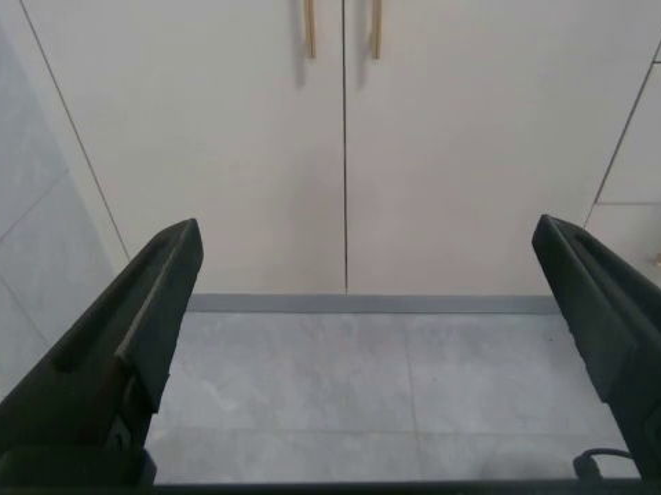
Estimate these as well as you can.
- pixel (335, 376) vs pixel (402, 162) nearer camera: pixel (402, 162)
- depth to pixel (36, 341): 25.8 in
- the cabinet doors @ (339, 139) depth: 27.7 in
- direct distance the cabinet doors @ (339, 139)–pixel (36, 341): 21.6 in
- range pixel (194, 136) to pixel (402, 162): 13.2 in
- pixel (194, 136) or pixel (324, 391) in front: pixel (194, 136)
- camera-to-pixel (372, 37) distance: 23.2 in
